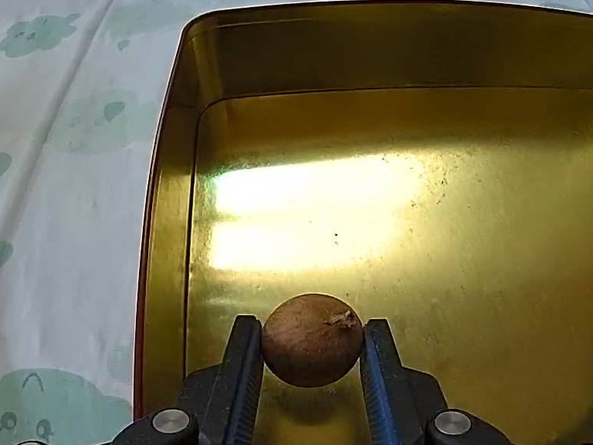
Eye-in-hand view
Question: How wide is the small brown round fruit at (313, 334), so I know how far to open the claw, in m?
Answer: 0.024m

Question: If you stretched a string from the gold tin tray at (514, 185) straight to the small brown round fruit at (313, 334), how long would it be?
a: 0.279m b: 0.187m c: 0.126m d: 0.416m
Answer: c

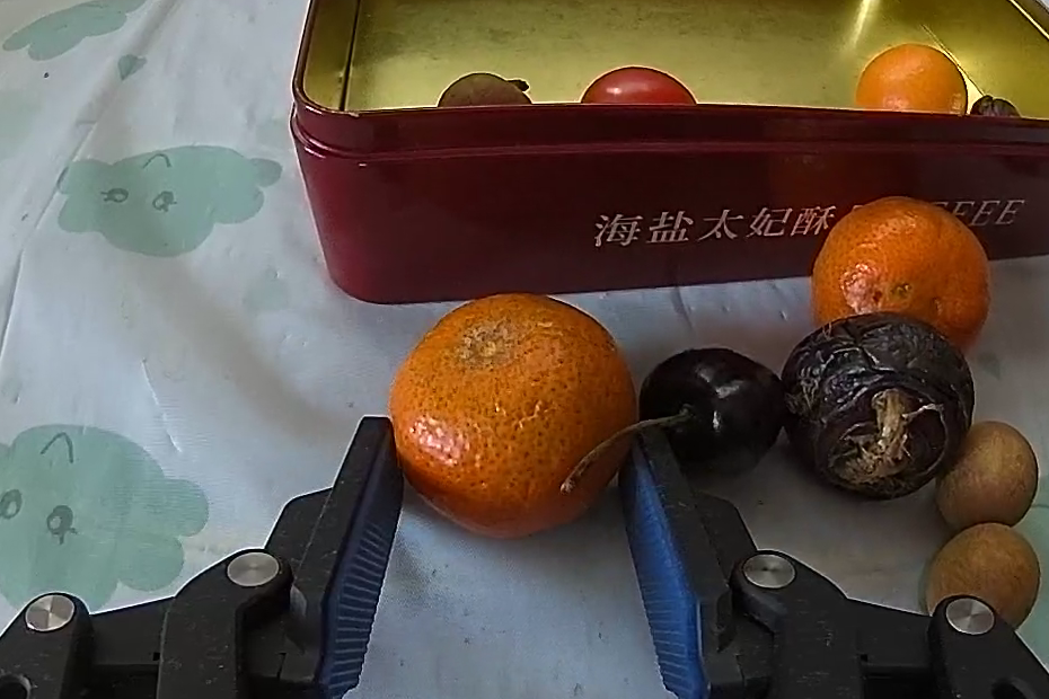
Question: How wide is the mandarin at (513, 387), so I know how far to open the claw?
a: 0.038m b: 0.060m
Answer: a

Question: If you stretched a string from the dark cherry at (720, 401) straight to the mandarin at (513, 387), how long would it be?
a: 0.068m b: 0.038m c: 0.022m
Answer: b

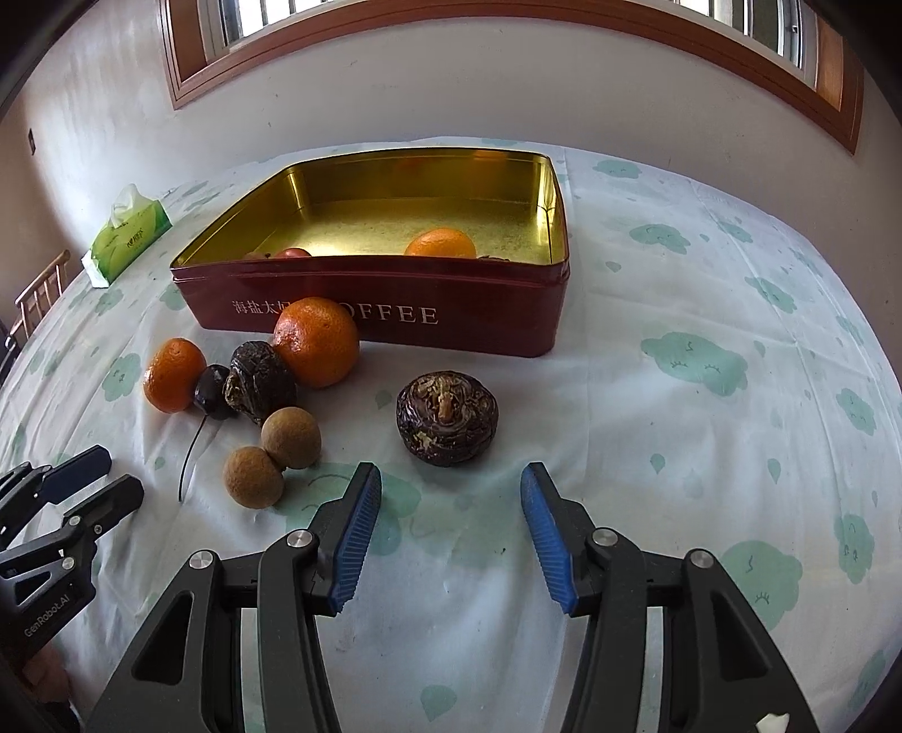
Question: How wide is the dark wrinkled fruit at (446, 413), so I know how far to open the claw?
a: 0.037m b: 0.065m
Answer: a

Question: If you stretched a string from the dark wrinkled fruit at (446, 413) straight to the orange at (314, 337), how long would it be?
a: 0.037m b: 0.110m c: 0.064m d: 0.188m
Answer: c

